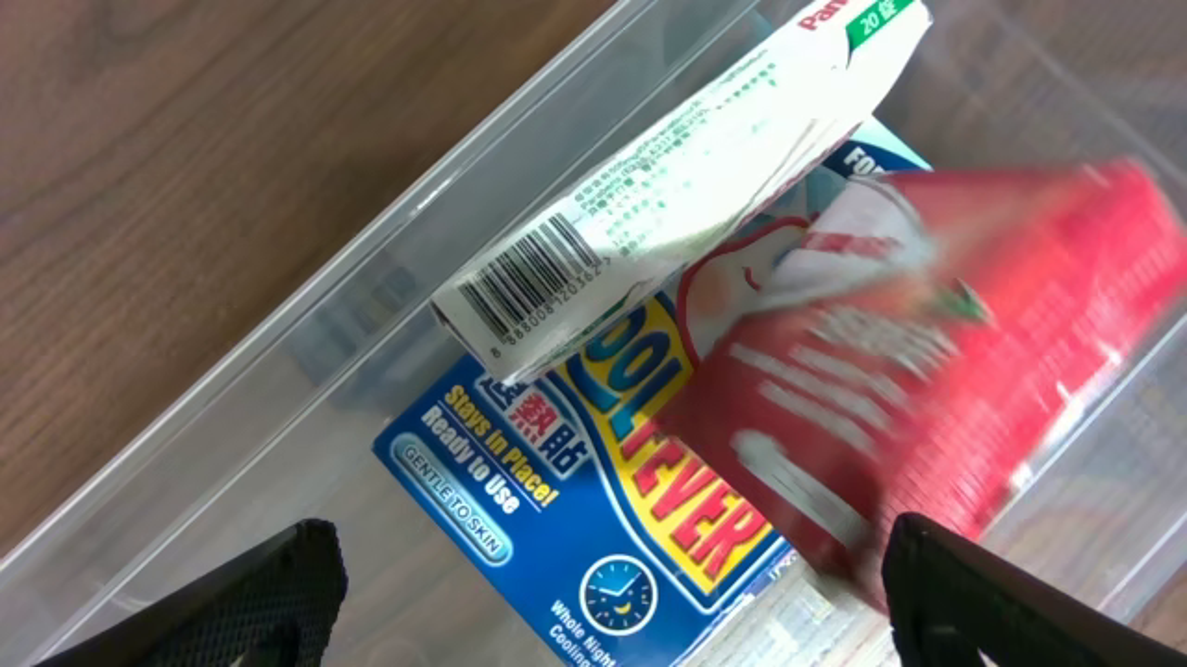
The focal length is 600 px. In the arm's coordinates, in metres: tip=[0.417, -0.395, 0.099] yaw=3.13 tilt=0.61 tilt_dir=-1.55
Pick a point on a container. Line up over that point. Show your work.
Container: at (1035, 84)
Going straight down, the gripper lands at: (597, 496)
Error right in the picture: about 0.154 m
Error up in the picture: about 0.143 m
Picture right, in the arm's axes = (cos(yaw), sin(yaw)) = (cos(3.13), sin(3.13)) = (-1.000, 0.012)
Picture up, in the arm's axes = (-sin(yaw), cos(yaw)) = (-0.012, -1.000)
Move = error right * picture right + error up * picture up = 0.154 * (-1.000, 0.012) + 0.143 * (-0.012, -1.000) = (-0.156, -0.141) m
New position = tip + move = (0.417, -0.395) + (-0.156, -0.141) = (0.261, -0.536) m
Distance to move = sqrt((-0.156)^2 + (-0.141)^2) = 0.210 m
Lined up before the move (within 0.02 m)? 0.210 >= 0.02, so no
